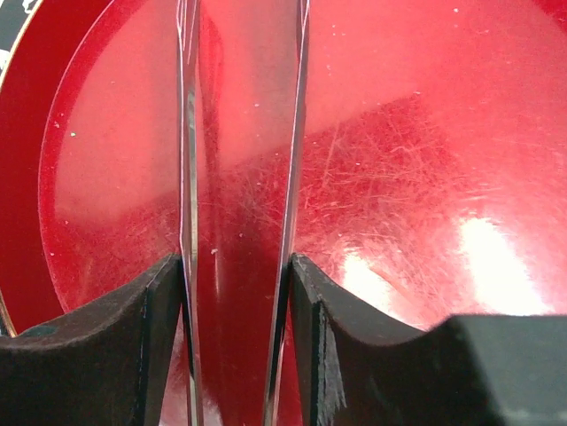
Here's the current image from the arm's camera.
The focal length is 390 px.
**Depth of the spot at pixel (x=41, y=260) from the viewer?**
0.169 m.

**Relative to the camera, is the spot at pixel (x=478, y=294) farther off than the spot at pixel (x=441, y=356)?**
Yes.

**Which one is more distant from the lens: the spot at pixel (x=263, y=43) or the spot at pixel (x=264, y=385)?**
The spot at pixel (x=263, y=43).

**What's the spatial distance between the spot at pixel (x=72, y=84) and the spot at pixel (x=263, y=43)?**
0.099 m.

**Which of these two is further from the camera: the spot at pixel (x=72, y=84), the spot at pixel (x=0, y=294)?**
The spot at pixel (x=72, y=84).

